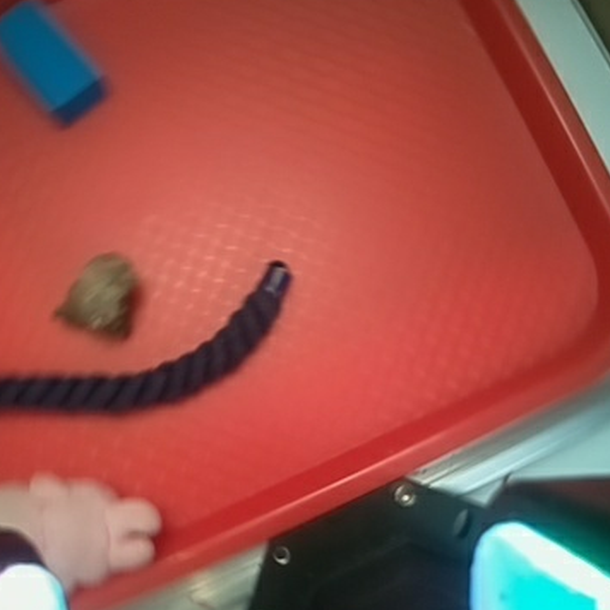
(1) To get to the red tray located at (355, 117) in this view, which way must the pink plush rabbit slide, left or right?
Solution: Right.
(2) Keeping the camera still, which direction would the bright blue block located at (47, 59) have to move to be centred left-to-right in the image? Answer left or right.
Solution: Right.
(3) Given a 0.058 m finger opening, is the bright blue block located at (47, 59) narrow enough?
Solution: Yes.
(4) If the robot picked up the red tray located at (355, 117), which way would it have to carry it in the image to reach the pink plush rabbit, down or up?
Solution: Down.
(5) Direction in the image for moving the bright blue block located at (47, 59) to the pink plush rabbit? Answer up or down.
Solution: Down.
